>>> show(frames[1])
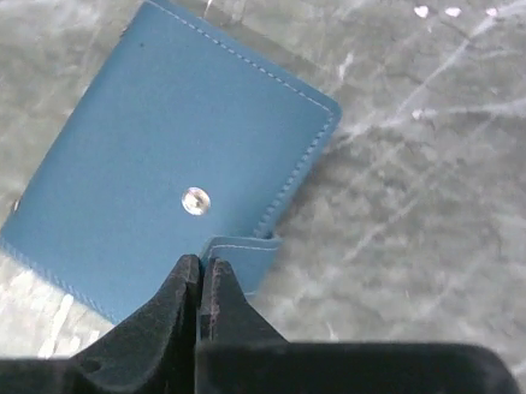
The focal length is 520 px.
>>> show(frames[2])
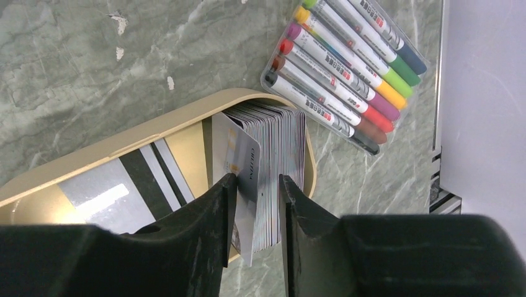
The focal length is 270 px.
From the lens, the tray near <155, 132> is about 138 mm away.
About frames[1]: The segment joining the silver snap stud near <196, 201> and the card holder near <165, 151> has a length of 20 mm.
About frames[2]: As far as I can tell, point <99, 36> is 146 mm from the camera.
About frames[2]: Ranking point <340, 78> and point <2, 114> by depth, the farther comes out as point <340, 78>.
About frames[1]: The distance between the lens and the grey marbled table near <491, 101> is 191 mm.
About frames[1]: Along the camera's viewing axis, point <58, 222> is 178 mm out.
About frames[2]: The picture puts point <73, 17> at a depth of 139 mm.
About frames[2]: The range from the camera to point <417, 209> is 357 mm.
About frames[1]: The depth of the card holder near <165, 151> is 175 mm.
